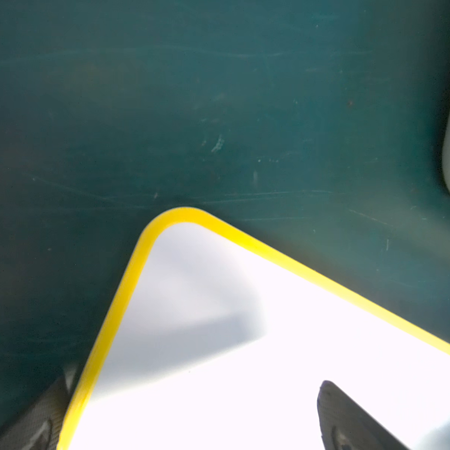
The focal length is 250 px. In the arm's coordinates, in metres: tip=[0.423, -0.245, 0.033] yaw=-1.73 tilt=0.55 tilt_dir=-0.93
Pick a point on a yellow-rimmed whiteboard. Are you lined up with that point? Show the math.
Yellow-rimmed whiteboard: pixel (229, 330)
Spot straight below the gripper: (179, 363)
Gap right in the image ~ 0.025 m
Gap up in the image ~ 0.010 m
Image right, in the arm's axes = (cos(yaw), sin(yaw)) = (cos(-1.73), sin(-1.73)) = (-0.159, -0.987)
Image up, in the arm's axes = (-sin(yaw), cos(yaw)) = (0.987, -0.159)
Move = gap right * image right + gap up * image up = 0.025 * (-0.159, -0.987) + 0.010 * (0.987, -0.159) = (0.006, -0.026) m
Target = tip + move = (0.423, -0.245) + (0.006, -0.026) = (0.429, -0.271) m
Distance to move = sqrt(0.006**2 + (-0.026)**2) = 0.027 m
Lined up (within 0.02 m)? 0.027 >= 0.02, so no
